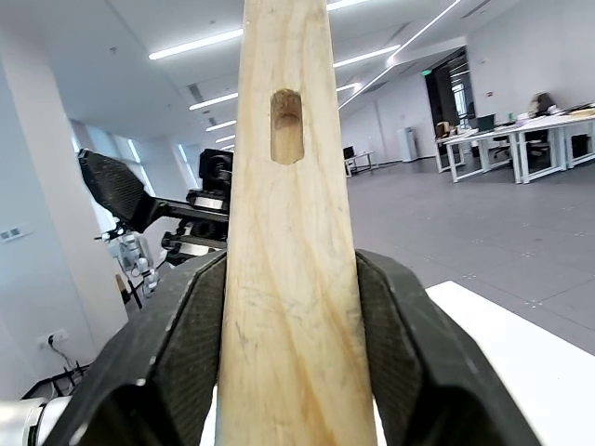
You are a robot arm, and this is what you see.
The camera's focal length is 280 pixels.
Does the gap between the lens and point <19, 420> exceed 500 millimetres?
No.

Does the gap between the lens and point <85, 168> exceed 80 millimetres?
Yes.

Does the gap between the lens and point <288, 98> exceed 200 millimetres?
No.

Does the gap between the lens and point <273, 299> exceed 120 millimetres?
No.

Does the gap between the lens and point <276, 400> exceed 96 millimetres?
No.

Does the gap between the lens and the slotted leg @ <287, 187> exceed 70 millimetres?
Yes.

